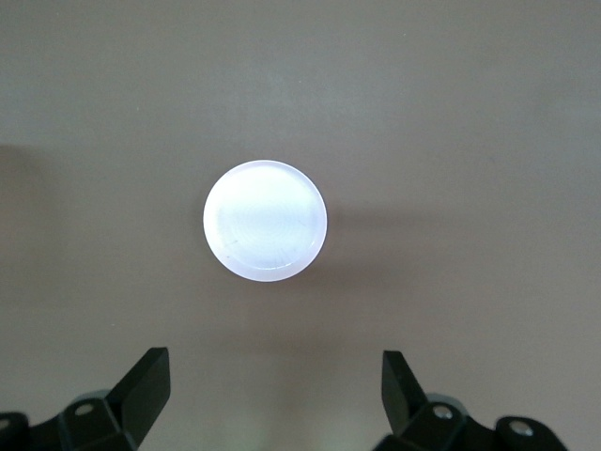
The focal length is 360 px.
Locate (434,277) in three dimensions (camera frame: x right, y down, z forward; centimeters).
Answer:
(20.9, 8.0, 57.6)

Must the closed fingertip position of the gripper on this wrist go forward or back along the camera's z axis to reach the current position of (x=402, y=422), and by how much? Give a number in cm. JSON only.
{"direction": "back", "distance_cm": 4.3}

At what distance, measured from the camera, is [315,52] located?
1.683ft

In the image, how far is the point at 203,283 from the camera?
0.583 meters

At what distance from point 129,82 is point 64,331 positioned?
1.372 feet

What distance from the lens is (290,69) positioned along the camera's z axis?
0.518 metres

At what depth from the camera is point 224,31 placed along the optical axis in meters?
0.509

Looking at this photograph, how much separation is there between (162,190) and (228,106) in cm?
16.1

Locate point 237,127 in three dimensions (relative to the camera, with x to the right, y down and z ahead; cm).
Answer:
(-9.7, -14.7, 53.5)

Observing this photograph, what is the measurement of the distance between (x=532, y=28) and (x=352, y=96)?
266 mm

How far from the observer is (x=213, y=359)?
0.608m

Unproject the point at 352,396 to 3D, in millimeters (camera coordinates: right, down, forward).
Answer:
(85, 290, 619)

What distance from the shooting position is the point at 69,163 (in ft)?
1.795

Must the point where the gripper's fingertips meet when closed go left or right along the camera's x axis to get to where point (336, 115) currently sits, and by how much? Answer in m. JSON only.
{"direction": "right", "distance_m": 0.060}

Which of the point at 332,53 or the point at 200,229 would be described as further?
the point at 200,229

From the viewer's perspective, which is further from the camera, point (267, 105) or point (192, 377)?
point (192, 377)

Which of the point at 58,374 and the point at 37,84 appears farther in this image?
the point at 58,374

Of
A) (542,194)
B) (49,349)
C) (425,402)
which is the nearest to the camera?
(425,402)

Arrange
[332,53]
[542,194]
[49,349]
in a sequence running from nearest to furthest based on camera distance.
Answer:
1. [332,53]
2. [542,194]
3. [49,349]

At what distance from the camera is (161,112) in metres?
0.532

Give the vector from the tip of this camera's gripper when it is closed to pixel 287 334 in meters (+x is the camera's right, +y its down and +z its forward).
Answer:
(-0.014, 0.117, 0.434)

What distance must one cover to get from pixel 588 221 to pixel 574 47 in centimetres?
25.6

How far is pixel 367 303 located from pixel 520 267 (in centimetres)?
24.9

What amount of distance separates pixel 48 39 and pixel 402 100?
1.684 feet

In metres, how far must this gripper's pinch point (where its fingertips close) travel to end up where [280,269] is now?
0.406

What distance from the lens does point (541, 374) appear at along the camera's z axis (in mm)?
608

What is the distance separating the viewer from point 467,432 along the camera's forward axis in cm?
10.0
